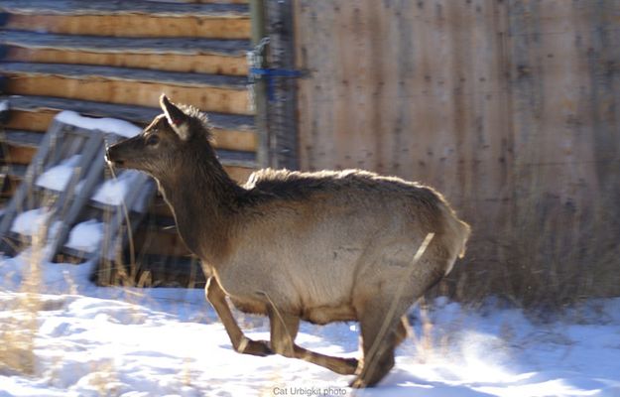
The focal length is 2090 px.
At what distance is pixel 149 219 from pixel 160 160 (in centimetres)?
688

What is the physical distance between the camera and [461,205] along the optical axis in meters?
18.5

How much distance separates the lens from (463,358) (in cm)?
1477

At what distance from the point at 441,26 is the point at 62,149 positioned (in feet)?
15.5

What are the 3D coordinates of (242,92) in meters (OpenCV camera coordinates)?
(-0.65, -1.02, 20.12)

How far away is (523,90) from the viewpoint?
18500mm

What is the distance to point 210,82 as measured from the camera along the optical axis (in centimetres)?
2031

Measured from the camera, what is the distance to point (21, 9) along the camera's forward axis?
2273 centimetres

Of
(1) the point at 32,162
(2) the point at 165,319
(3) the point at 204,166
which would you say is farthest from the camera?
(1) the point at 32,162

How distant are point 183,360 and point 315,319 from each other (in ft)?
2.97

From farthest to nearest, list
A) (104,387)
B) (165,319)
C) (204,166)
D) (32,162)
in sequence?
(32,162) → (165,319) → (204,166) → (104,387)

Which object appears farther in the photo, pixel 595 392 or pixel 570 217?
pixel 570 217

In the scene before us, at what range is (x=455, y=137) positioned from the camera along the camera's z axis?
18.5 metres

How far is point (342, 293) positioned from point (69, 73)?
941 cm

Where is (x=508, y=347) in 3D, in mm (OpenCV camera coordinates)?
(1460, 1099, 15406)

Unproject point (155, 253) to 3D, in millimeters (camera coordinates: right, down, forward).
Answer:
(-1574, 560, 21297)

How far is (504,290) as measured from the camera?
1764 cm

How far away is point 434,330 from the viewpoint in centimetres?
1625

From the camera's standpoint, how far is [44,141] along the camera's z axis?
849 inches

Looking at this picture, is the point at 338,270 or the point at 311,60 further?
the point at 311,60

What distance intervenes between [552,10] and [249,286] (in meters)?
6.04

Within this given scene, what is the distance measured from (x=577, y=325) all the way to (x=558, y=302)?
0.63 m

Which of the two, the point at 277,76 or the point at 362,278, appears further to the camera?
the point at 277,76
